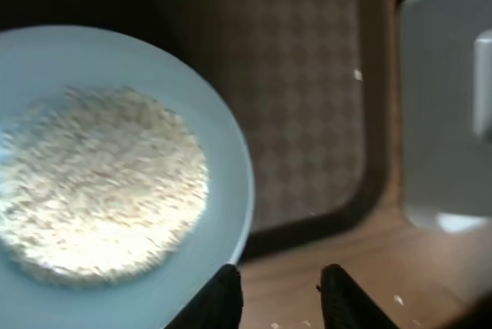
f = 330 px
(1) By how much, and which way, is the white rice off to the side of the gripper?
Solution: left: 0.086 m
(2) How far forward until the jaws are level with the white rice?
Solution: 0.068 m
